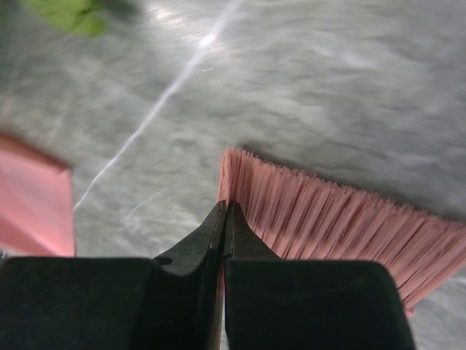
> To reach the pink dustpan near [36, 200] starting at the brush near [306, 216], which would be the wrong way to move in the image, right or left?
right
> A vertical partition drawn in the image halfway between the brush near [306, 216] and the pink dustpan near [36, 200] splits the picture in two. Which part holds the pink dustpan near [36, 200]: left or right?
left
